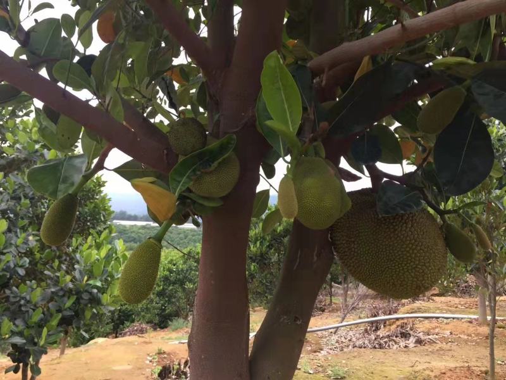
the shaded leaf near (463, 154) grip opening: 11.6 cm
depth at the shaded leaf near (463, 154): 115.3 cm
